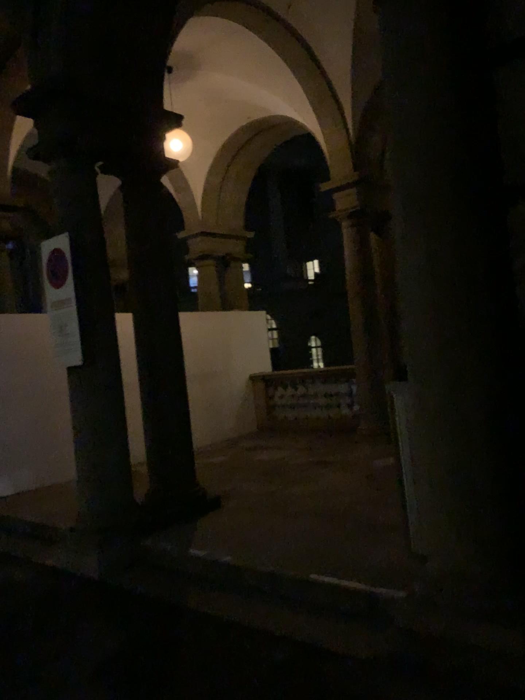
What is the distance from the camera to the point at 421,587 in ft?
8.65

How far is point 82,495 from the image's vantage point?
4.49m

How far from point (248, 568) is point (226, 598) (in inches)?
9.9

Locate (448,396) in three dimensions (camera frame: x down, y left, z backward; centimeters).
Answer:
(24, -82, -256)

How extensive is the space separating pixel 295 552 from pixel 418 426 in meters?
1.56

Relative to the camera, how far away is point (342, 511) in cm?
448

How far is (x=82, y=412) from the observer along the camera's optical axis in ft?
14.8

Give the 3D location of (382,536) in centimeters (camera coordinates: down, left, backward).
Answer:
(128, -81, -388)

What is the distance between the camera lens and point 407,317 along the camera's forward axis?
2631mm

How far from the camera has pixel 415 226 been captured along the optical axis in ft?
8.52

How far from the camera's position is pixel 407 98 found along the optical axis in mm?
2609

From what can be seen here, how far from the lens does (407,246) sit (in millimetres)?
2621

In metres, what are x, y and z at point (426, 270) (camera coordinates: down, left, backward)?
(-0.32, -0.73, -2.57)

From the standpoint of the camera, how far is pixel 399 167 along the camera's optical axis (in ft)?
8.78
